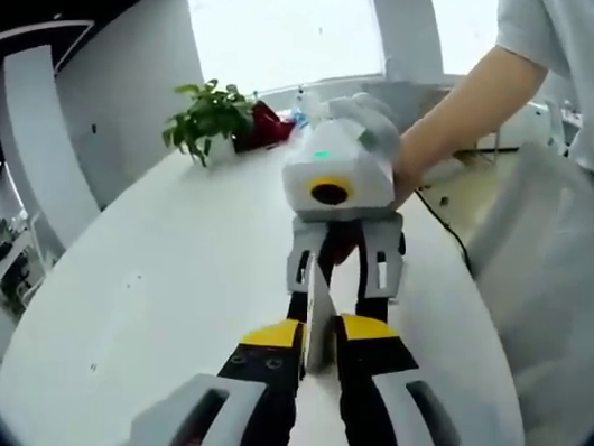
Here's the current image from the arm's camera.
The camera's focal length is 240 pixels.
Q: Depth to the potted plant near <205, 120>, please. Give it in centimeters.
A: 73.6 centimeters.
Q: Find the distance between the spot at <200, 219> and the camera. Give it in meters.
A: 0.565 meters.
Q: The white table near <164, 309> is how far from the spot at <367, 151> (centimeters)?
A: 38.9 centimeters.
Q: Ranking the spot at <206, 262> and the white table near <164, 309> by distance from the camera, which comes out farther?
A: The spot at <206, 262>.
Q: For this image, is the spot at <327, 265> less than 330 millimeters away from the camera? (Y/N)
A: Y.
